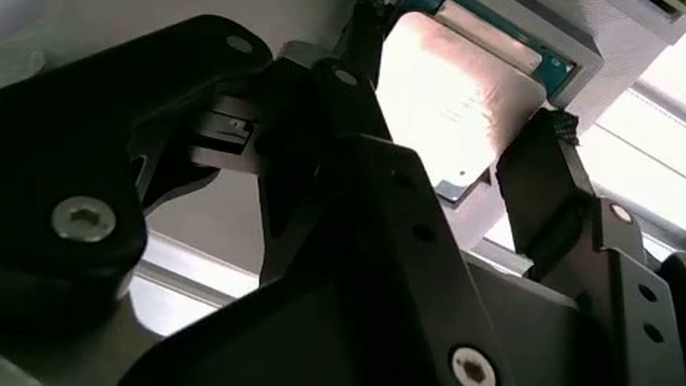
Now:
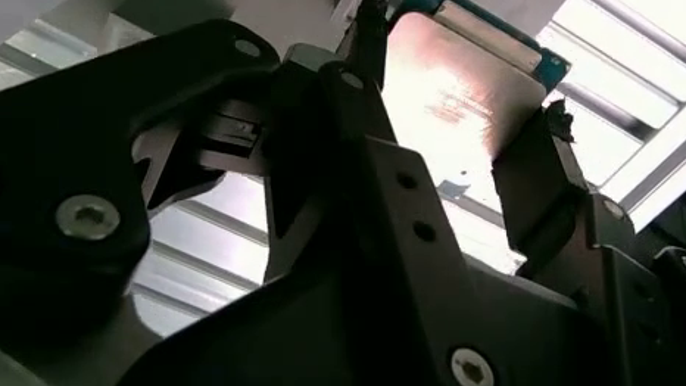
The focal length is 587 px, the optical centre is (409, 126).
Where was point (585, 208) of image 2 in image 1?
on the gripper
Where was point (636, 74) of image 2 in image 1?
out of view
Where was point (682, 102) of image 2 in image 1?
out of view
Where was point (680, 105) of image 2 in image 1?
out of view
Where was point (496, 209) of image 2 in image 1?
hidden
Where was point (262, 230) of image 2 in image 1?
hidden
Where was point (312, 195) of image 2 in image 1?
on the gripper
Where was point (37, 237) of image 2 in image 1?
on the gripper
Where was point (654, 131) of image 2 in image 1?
out of view
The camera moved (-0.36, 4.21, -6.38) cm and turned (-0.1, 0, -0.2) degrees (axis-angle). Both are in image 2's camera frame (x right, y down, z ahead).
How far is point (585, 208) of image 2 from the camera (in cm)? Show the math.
Match in image 1: it moves with the camera, so can't triangulate
Estimated depth: about 11.8 cm
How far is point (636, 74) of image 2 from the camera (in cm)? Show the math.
Match in image 1: out of view, so can't triangulate
Estimated depth: about 25.2 cm
